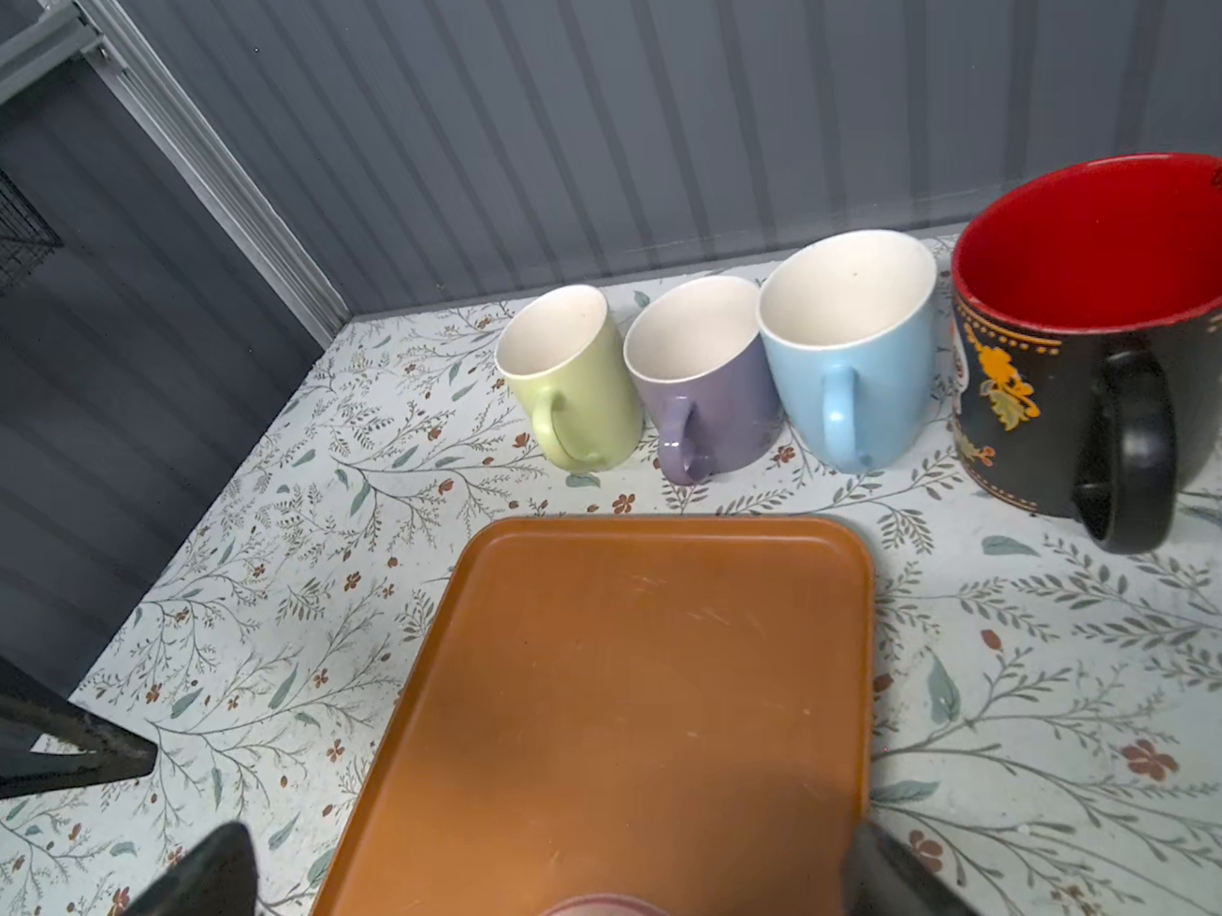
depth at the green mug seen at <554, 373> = 38.3 cm
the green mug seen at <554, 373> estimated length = 12.0 cm
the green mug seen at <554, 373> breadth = 7.0 cm
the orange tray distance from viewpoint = 33.2 cm
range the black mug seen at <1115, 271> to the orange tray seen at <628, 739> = 31.6 cm
